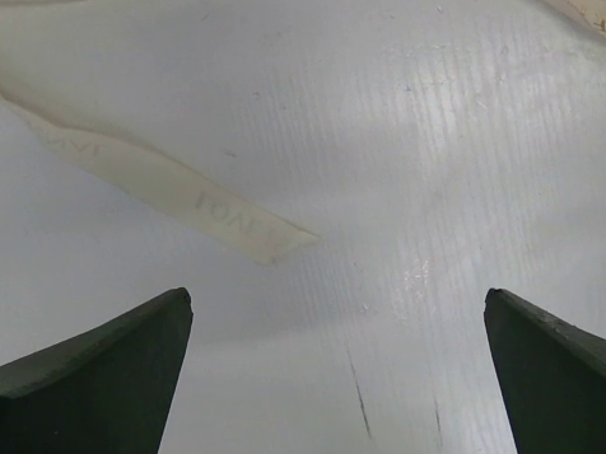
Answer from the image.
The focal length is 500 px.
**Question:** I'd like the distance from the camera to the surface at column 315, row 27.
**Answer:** 23.0 cm

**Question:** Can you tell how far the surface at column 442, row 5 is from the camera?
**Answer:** 22.5 cm

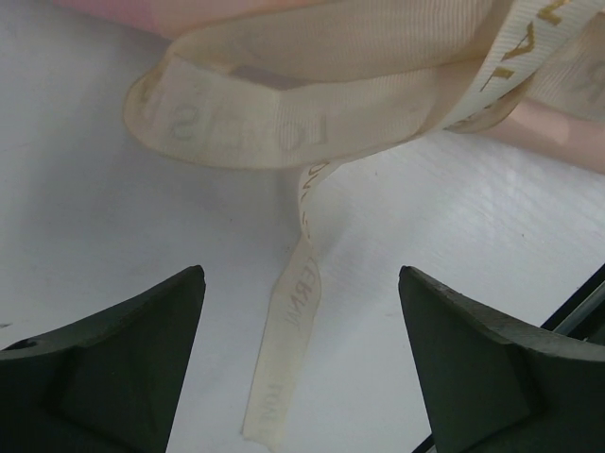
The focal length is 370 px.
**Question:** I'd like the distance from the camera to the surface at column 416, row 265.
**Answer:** 19.8 cm

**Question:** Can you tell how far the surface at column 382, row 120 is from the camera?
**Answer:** 10.4 cm

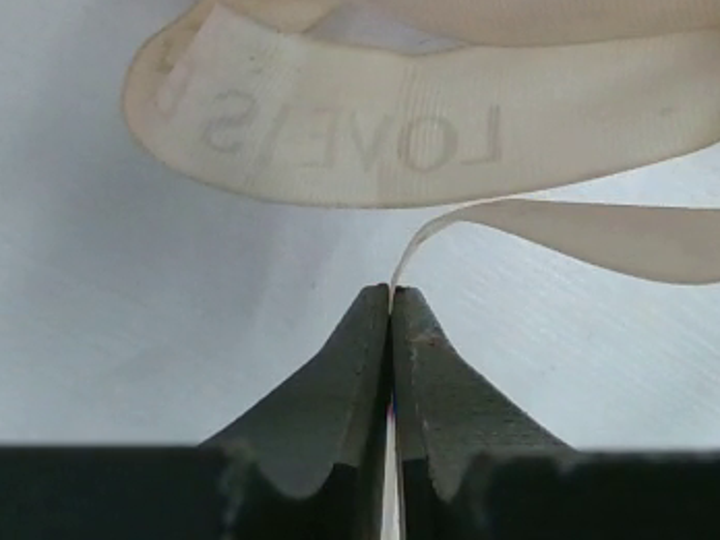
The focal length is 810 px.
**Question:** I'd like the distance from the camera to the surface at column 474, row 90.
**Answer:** 12.2 cm

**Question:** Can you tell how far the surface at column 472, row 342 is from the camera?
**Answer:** 19.2 cm

